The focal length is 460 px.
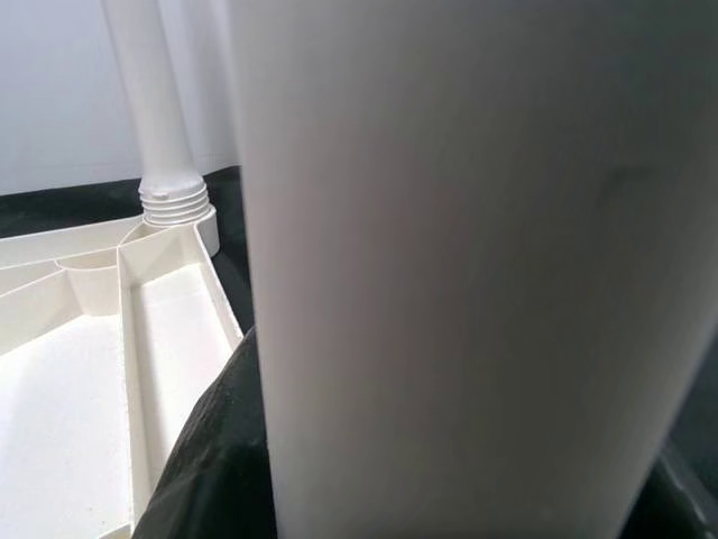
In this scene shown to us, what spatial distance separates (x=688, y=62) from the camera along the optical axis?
0.143 feet

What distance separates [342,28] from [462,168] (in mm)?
19

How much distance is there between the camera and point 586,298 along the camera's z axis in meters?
0.053

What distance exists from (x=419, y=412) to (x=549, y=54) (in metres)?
0.044

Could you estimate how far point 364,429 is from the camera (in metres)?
0.062

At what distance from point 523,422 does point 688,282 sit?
27 mm

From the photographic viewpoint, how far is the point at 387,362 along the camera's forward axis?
0.188ft

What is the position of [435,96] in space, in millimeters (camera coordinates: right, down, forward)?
(8, -17, 46)

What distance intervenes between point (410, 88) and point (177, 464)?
5.5cm

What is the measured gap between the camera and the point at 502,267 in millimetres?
51

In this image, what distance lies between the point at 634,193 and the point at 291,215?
0.126ft

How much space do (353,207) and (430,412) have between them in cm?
2.9

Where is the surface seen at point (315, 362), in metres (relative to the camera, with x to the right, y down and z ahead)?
(-0.006, 0.013, 0.060)

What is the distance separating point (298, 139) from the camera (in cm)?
5.2

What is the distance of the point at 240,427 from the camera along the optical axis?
2.49 inches

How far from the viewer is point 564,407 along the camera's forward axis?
5.9 cm

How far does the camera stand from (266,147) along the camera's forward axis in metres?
0.055

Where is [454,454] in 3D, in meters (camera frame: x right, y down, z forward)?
(0.013, 0.026, 0.063)
